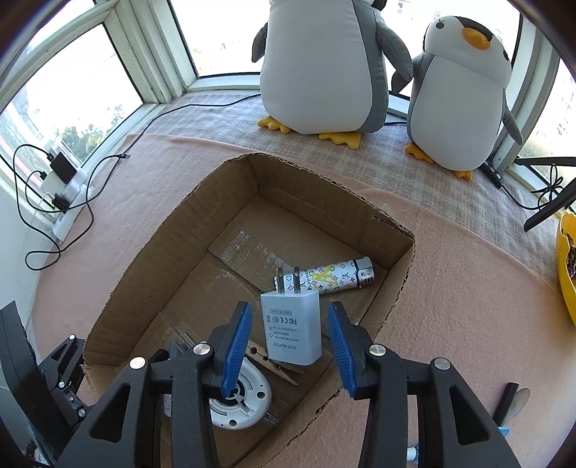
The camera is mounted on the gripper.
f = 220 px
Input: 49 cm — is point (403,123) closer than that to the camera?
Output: yes
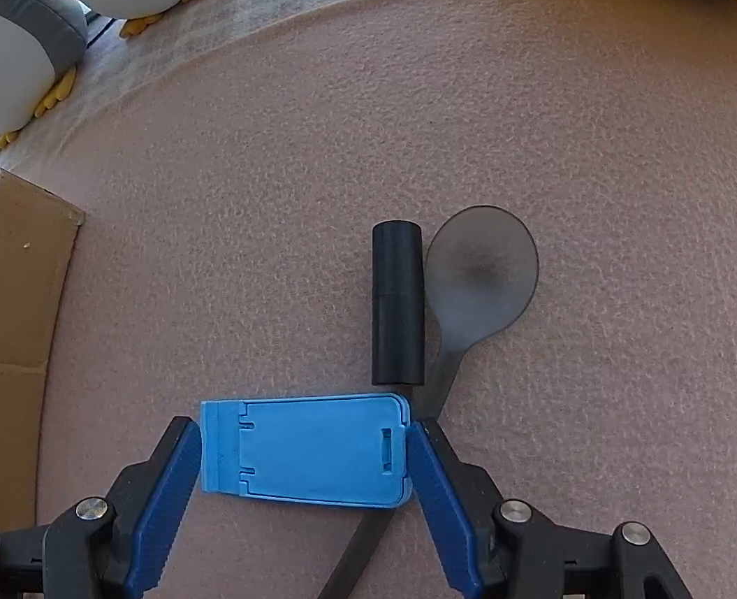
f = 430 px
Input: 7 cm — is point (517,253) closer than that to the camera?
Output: no
